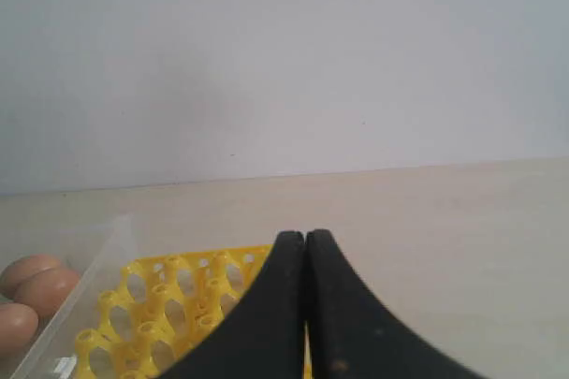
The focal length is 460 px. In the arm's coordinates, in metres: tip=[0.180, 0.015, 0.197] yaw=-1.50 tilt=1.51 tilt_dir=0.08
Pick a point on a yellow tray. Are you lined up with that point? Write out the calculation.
Yellow tray: pixel (163, 305)
Where the gripper would land if lowered vertically: below the image
Offset right in the image ≈ -0.121 m
Offset up in the image ≈ 0.197 m
Image right, in the arm's axes = (cos(yaw), sin(yaw)) = (cos(-1.50), sin(-1.50)) = (0.071, -0.997)
Image up, in the arm's axes = (-sin(yaw), cos(yaw)) = (0.997, 0.071)
Move = offset right · image right + offset up · image up = -0.121 · (0.071, -0.997) + 0.197 · (0.997, 0.071) = (0.188, 0.135) m
New position = tip + move = (0.180, 0.015) + (0.188, 0.135) = (0.368, 0.150) m
Distance to move = √(0.188² + 0.135²) = 0.231 m
Lined up (within 0.02 m)? 0.231 ≥ 0.02, so no
